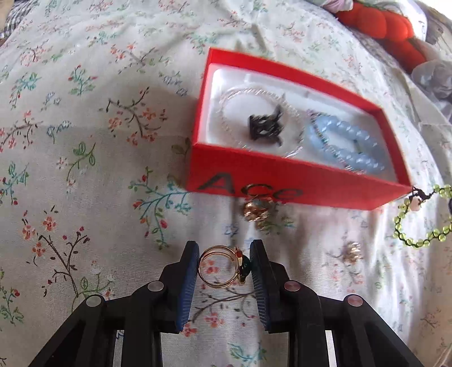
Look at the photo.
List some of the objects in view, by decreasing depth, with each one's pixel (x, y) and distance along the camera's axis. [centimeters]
gold jewelry piece: [351, 254], 15.1 cm
light blue bead bracelet: [321, 124], 13.7 cm
black hair claw clip: [269, 127], 11.9 cm
red box: [213, 169], 11.1 cm

